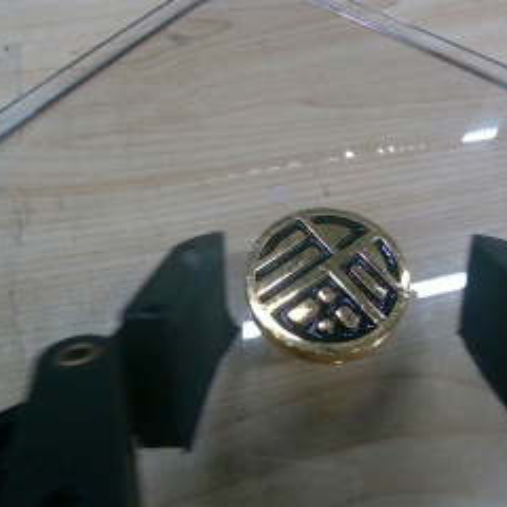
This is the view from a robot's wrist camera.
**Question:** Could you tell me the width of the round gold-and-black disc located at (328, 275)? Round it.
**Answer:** The round gold-and-black disc located at (328, 275) is roughly 0.03 m across.

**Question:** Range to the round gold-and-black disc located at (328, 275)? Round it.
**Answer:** The round gold-and-black disc located at (328, 275) lies at roughly 0.09 m from the camera.

